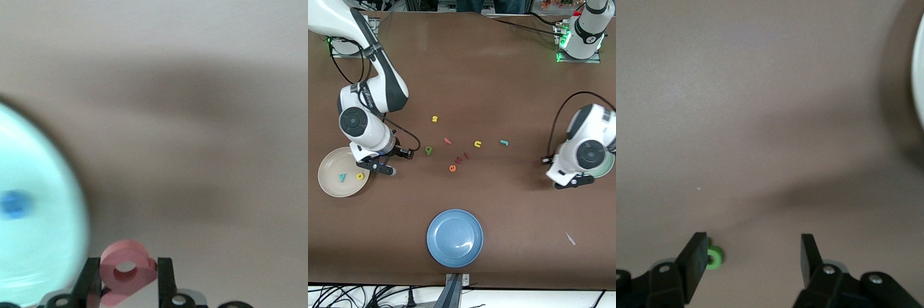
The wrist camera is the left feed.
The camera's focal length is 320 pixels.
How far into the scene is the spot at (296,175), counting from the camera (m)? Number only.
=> 0.222
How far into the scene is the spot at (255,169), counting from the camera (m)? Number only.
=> 0.224
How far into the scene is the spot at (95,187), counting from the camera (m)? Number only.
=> 0.244
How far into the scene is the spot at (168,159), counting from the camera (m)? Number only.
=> 0.229
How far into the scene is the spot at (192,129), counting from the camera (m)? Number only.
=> 0.219
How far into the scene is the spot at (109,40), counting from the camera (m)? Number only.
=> 0.204
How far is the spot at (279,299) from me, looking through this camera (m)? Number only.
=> 0.262
